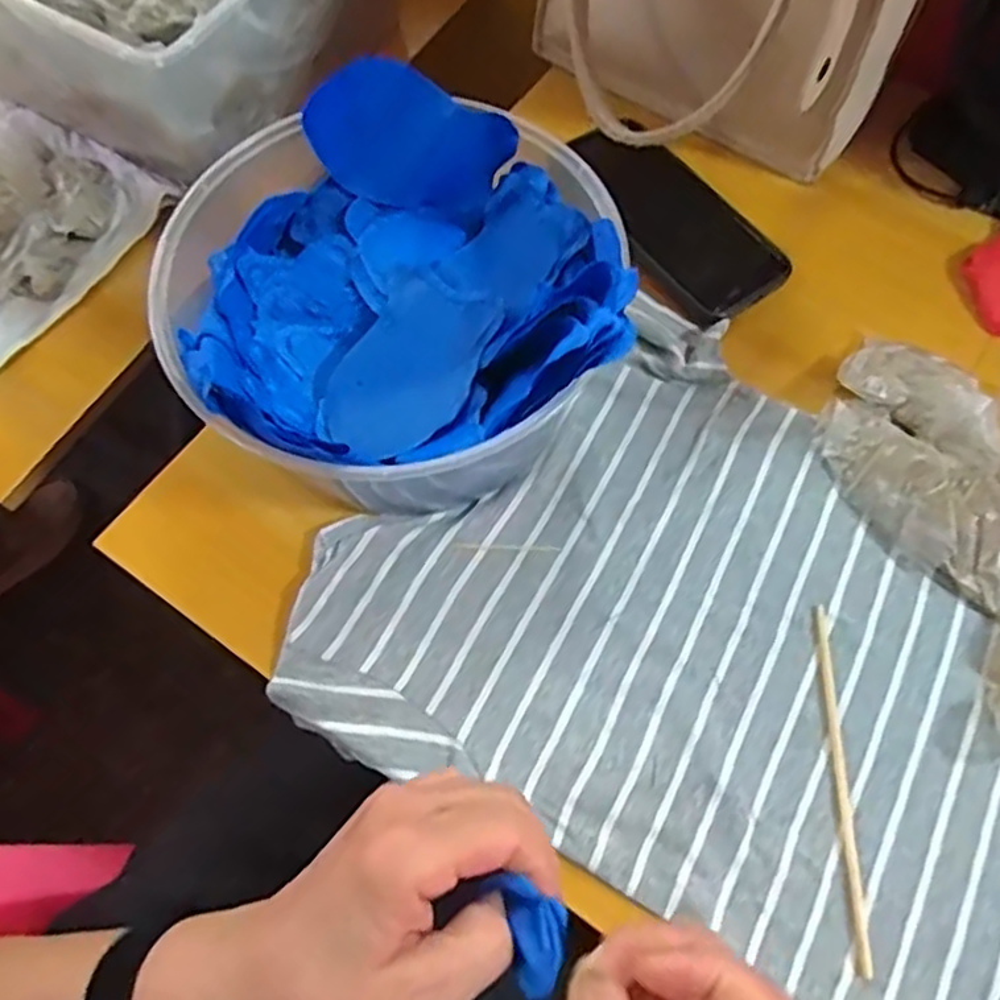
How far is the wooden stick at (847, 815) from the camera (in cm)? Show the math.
Edges: (818, 605), (865, 980)
Real size ≈ 18.1 cm
Apparent size = √((865 - 818)² + (980 - 605)²) = 378 px
Focal length ≈ 790 px
Distance from the camera = focal length · real size / apparent size = 790 · 18.1 / 378 = 37.8 cm
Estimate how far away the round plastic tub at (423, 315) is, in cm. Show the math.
Edges: (527, 125), (251, 450)
Real size ≈ 22.4 cm
Apparent size = √((527 - 251)² + (450 - 125)²) = 426 px
Distance from the camera = focal length · real size / apparent size = 790 · 22.4 / 426 = 41.5 cm
